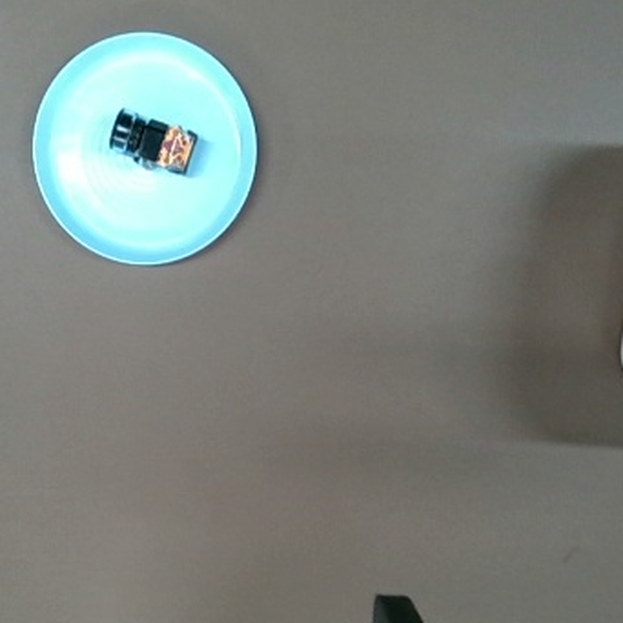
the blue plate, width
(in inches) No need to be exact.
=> 7 inches or so.
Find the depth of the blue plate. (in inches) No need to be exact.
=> Somewhere near 24 inches.
